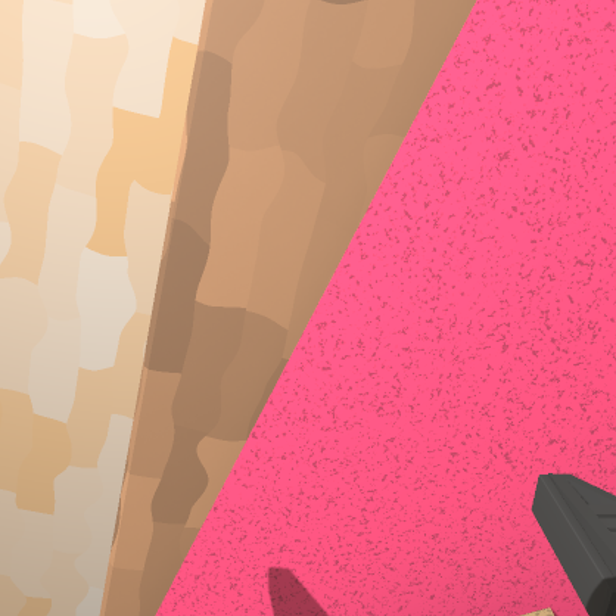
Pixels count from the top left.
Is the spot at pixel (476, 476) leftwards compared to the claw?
No.
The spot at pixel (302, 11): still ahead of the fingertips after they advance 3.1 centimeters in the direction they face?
Yes.
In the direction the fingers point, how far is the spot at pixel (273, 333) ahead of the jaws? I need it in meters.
Approximately 0.067 meters.
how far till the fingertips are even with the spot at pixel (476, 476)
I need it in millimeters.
Approximately 65 millimeters.
